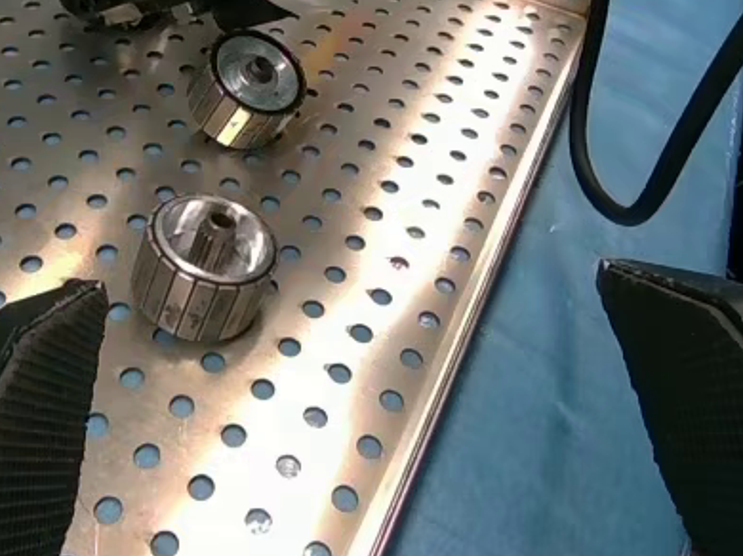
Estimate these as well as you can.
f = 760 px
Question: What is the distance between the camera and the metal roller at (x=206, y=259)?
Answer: Roughly 20.7 centimetres.

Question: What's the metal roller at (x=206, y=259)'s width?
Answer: Roughly 3.6 centimetres.

